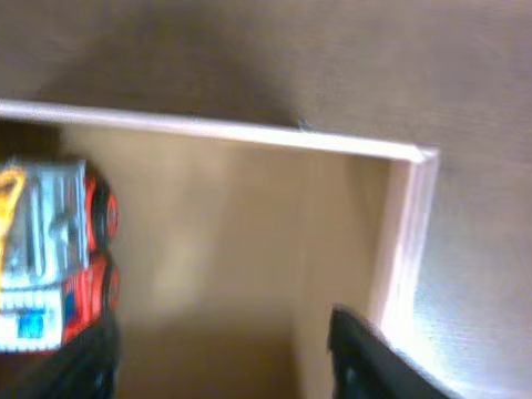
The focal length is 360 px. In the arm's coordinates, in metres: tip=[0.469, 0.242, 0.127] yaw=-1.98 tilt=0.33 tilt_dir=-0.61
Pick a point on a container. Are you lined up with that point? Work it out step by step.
Container: at (274, 214)
Where the gripper would land: (202, 231)
Offset right in the image ≈ 0.045 m
Offset up in the image ≈ 0.011 m
Image right, in the arm's axes = (cos(yaw), sin(yaw)) = (cos(-1.98), sin(-1.98)) = (-0.398, -0.917)
Image up, in the arm's axes = (-sin(yaw), cos(yaw)) = (0.917, -0.398)
Move = offset right * image right + offset up * image up = 0.045 * (-0.398, -0.917) + 0.011 * (0.917, -0.398) = (-0.008, -0.046) m
Target = tip + move = (0.469, 0.242) + (-0.008, -0.046) = (0.461, 0.196) m
Distance to move = sqrt((-0.008)^2 + (-0.046)^2) = 0.047 m
Lined up (within 0.02 m)? 0.047 >= 0.02, so no
